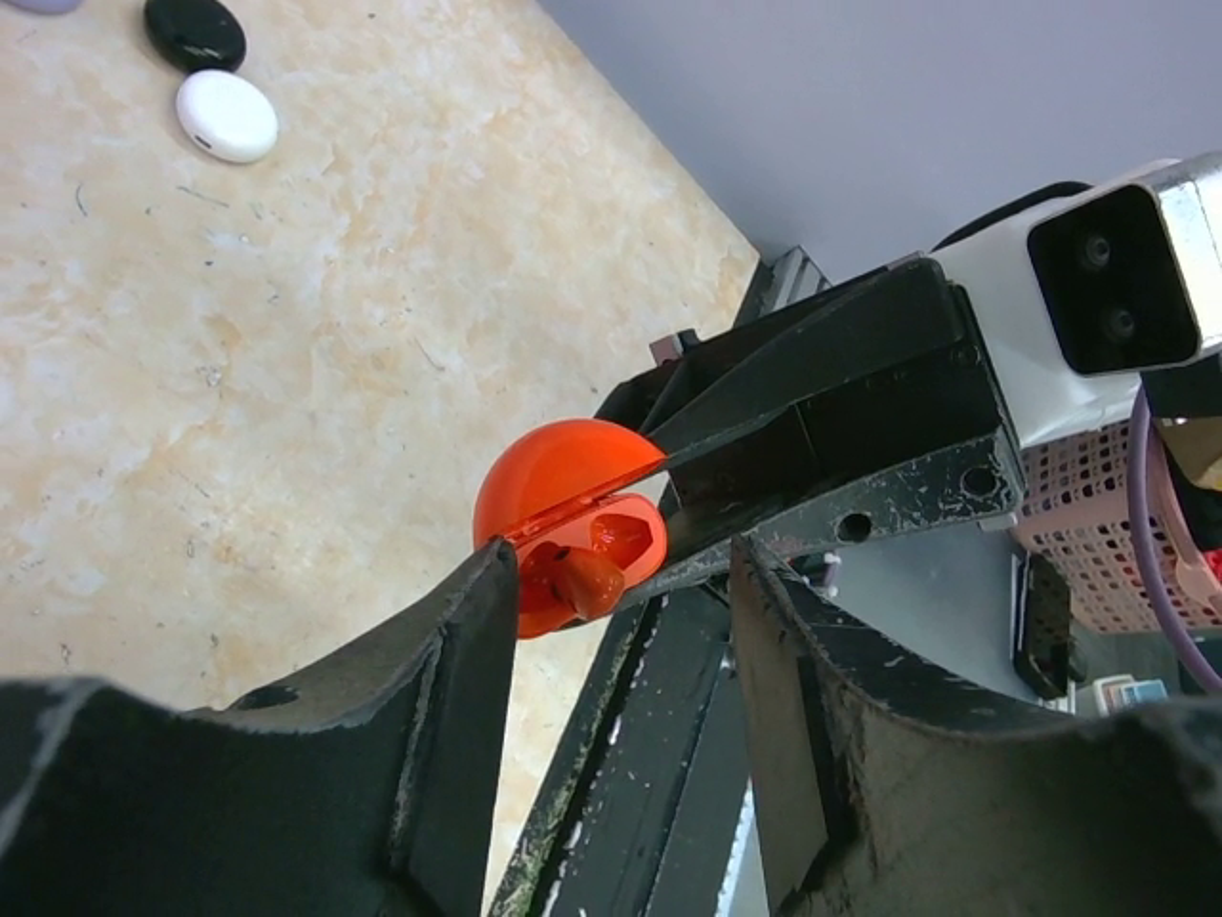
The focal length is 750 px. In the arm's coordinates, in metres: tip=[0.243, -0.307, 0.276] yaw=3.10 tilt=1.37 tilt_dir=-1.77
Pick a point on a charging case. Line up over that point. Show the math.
Charging case: pixel (556, 476)
Where the gripper would land: (594, 569)
Gap right in the image ≈ -0.016 m
Gap up in the image ≈ 0.013 m
Image right, in the arm's axes = (cos(yaw), sin(yaw)) = (cos(3.10), sin(3.10)) = (-0.999, 0.042)
Image up, in the arm's axes = (-sin(yaw), cos(yaw)) = (-0.042, -0.999)
Move = gap right · image right + gap up · image up = -0.016 · (-0.999, 0.042) + 0.013 · (-0.042, -0.999) = (0.015, -0.014) m
Target = tip + move = (0.243, -0.307) + (0.015, -0.014) = (0.258, -0.321) m
Length of the move = √(0.015² + (-0.014)²) = 0.021 m
Lined up before the move (within 0.02 m)? 0.021 ≥ 0.02, so no
